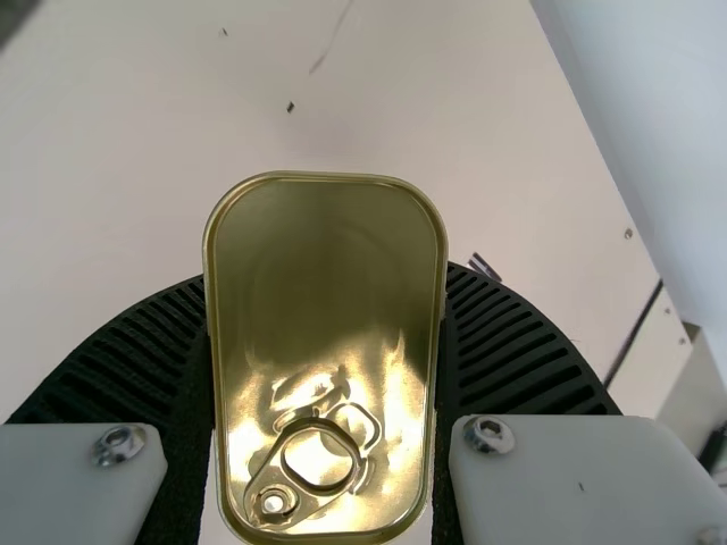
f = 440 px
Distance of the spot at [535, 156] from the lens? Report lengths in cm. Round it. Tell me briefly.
About 45 centimeters.
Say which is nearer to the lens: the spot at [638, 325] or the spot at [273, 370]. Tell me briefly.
That would be the spot at [273, 370].
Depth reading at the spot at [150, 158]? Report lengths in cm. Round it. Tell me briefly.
Somewhere near 25 centimeters.
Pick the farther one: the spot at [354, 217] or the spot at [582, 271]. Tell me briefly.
That's the spot at [582, 271].
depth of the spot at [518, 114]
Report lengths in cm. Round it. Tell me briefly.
The spot at [518, 114] sits about 41 centimeters away.
